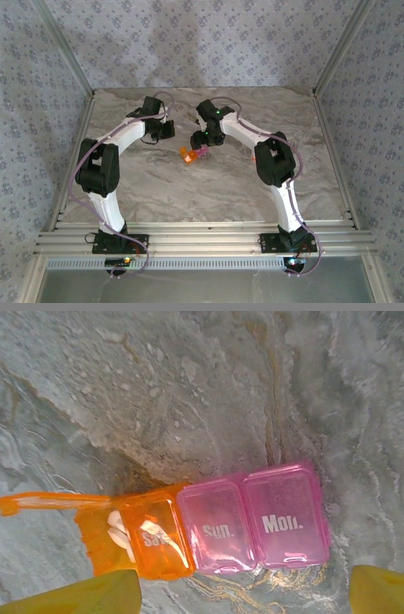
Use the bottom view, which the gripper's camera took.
### Where do I need to move, side to side and up and down, to be pointing at the orange lid at column 41, row 503? No need to be exact.
8 cm to the left, then 1 cm up.

### How far should the end effector advance along its axis to be level with the orange lid at column 41, row 503? No need to be exact.
3 cm.

### How far does the TCP still need to travel forward to reach the level of the containers at column 225, row 528? No need to be exact.
3 cm.

### Is the gripper pointing at the containers at column 225, row 528 tightly enough, meaning within 2 cm? Reply YES or NO.
YES.

